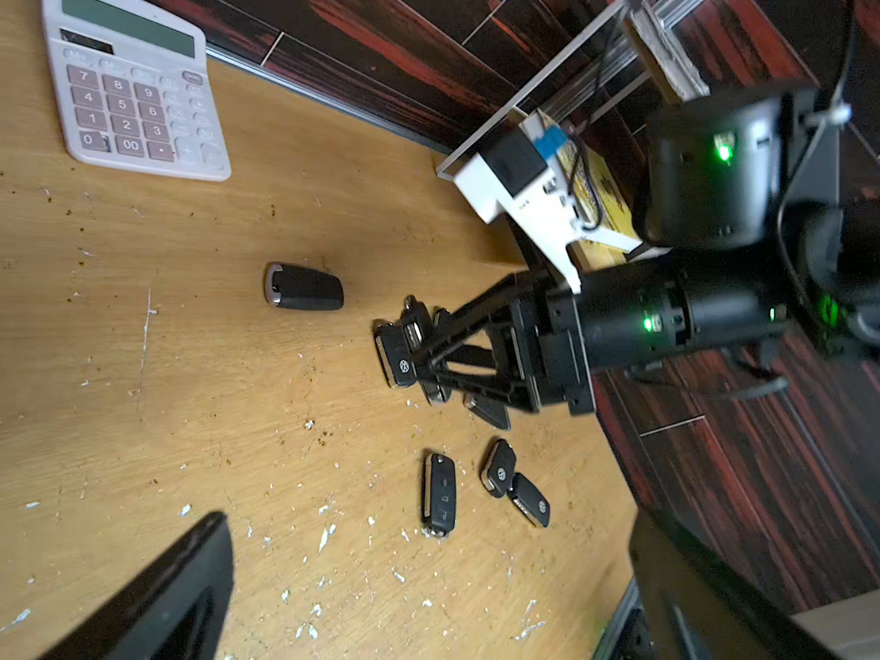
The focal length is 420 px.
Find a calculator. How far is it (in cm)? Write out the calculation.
Position in the image: (138, 115)
Edges: (55, 90), (206, 60)
Size in pixels = √((206 − 55)² + (90 − 60)²) = 154 px
Real size ≈ 13.1 cm
Distance from the camera = focal length × real size / size in pixels = 420 × 13.1 / 154 = 35.7 cm
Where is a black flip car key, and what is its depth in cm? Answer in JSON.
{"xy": [439, 512], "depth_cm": 38.3}
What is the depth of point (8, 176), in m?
0.275
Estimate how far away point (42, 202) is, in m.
0.282
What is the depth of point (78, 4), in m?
0.329
